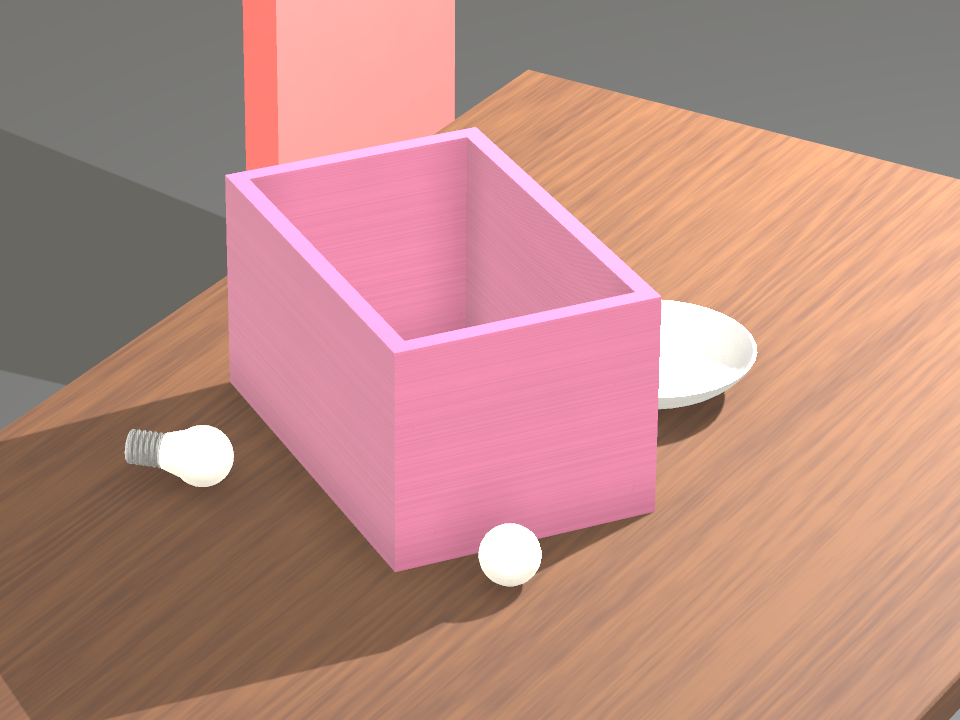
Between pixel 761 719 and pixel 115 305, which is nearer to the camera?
pixel 761 719

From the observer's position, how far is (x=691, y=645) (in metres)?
2.805

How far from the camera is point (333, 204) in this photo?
307.9 cm

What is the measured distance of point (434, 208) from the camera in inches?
122.78

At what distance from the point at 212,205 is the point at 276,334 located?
201.2 centimetres

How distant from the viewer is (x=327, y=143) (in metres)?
4.438

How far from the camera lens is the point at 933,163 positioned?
5.124m

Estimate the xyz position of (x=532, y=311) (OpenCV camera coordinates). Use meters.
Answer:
(0.038, -0.035, 3.056)

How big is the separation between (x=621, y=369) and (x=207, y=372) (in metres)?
0.387

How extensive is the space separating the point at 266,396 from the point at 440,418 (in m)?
0.248

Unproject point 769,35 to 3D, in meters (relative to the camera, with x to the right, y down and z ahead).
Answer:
(0.375, -0.421, 5.460)

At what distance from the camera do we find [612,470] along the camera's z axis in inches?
115.27

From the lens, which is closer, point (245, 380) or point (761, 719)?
point (761, 719)

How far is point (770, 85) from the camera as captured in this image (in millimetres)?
5322

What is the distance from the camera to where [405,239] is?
3119mm

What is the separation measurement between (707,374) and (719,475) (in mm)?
144

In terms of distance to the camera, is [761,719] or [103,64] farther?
[103,64]

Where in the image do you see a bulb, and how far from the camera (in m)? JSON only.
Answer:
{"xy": [183, 453], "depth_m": 2.963}
